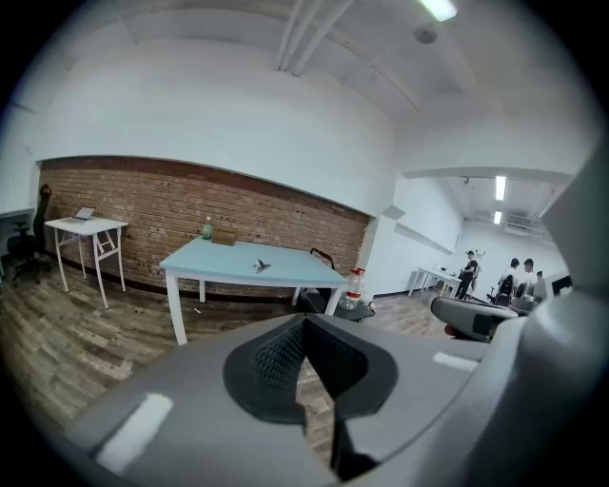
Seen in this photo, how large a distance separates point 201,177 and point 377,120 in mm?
2327

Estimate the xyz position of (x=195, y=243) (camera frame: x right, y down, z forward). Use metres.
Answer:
(-0.859, -0.001, 0.977)

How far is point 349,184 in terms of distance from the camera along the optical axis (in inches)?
61.63

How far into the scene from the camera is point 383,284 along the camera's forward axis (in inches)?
95.94

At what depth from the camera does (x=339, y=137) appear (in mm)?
1382

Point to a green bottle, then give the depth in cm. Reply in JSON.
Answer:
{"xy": [207, 229], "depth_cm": 109.5}

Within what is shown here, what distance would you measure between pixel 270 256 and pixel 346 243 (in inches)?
45.22

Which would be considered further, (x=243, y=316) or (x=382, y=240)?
(x=382, y=240)

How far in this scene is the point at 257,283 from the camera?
0.762 metres

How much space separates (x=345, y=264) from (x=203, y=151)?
6.926ft

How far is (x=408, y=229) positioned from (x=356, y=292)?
5.765 ft

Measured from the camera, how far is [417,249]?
2.686 metres

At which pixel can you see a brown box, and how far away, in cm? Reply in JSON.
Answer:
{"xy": [225, 238], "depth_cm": 111.0}

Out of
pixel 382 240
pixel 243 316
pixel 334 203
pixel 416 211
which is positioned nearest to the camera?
pixel 243 316

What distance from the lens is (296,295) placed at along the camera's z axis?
1.733m

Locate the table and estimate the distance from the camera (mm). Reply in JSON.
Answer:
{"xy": [214, 262], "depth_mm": 753}

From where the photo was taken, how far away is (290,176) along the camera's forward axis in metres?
1.308

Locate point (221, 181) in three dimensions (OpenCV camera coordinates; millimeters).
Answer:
(-789, -593, 1194)

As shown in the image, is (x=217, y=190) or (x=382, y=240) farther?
(x=382, y=240)

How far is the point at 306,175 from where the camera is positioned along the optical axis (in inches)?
53.74
